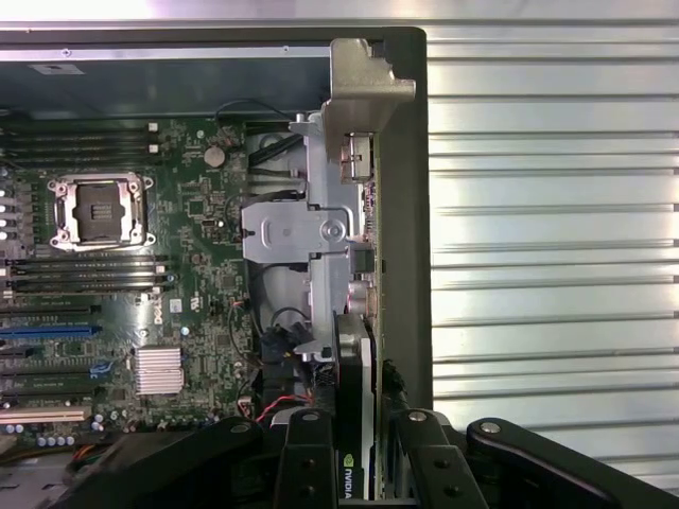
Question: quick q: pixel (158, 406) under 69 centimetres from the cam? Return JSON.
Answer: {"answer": true}

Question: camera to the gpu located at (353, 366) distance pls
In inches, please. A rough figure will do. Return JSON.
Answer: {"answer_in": 5}

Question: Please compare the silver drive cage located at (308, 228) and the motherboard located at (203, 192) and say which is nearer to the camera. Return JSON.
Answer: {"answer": "silver drive cage"}

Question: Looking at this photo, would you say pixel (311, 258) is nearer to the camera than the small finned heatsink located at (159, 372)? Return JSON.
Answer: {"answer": true}

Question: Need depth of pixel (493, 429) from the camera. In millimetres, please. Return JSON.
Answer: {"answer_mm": 100}

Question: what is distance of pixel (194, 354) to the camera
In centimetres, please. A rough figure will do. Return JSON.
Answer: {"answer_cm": 42}

